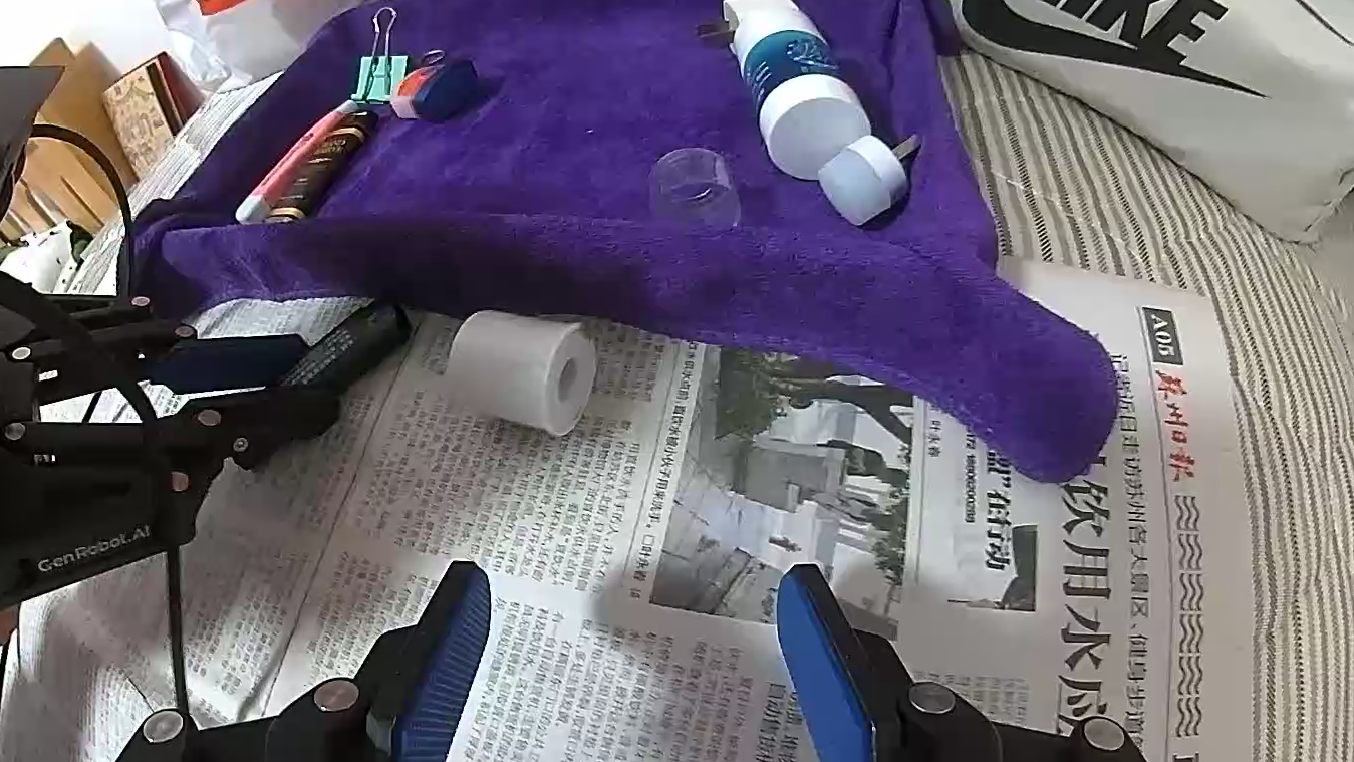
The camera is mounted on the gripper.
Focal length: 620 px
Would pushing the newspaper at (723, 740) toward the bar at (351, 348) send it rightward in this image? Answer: no
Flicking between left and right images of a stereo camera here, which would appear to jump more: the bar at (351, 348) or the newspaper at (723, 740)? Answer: the newspaper
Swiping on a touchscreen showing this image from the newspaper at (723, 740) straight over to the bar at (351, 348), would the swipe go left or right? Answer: left
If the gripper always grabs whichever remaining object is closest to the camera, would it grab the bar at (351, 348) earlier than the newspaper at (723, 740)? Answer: no
